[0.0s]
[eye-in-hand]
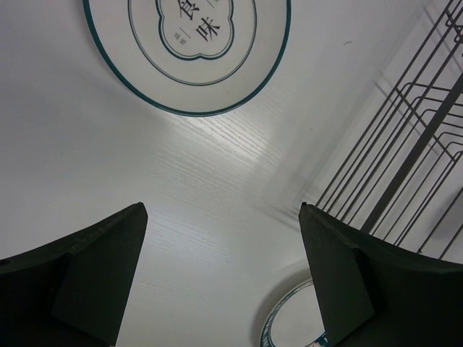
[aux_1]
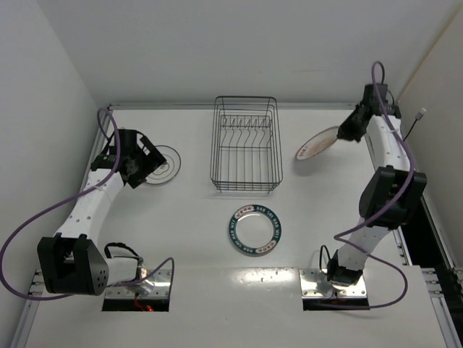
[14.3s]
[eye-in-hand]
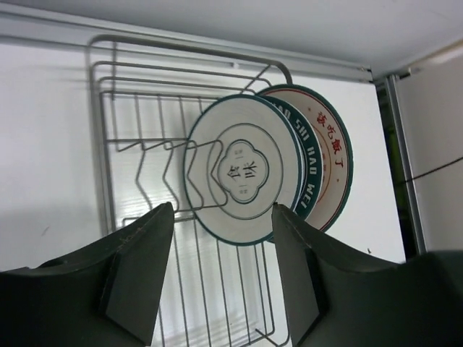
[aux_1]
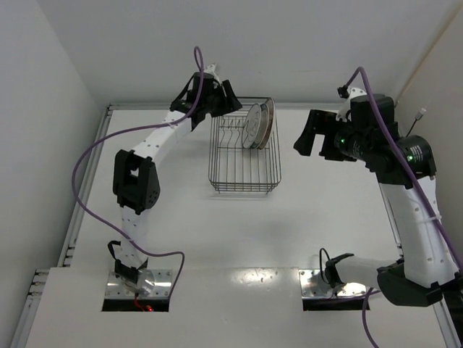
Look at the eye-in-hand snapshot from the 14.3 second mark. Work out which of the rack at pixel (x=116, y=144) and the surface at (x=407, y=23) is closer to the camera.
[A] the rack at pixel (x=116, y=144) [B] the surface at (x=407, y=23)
[A]
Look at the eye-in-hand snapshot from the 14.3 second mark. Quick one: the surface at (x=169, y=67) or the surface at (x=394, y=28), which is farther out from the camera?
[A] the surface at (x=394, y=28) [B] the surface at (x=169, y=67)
[A]
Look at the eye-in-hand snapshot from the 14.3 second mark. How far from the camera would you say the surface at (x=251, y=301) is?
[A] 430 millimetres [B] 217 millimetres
[A]
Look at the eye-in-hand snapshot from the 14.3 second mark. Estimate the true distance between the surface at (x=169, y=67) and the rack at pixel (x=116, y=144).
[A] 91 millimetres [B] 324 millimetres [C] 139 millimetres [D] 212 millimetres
[C]
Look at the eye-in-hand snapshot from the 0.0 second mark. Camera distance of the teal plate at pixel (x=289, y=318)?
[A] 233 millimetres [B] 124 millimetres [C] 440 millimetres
[C]
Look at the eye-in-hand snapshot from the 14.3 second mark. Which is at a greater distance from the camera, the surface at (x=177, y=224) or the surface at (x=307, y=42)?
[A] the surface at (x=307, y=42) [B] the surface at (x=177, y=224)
[A]
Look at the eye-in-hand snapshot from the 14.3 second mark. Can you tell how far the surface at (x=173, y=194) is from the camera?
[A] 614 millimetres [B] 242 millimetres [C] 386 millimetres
[C]
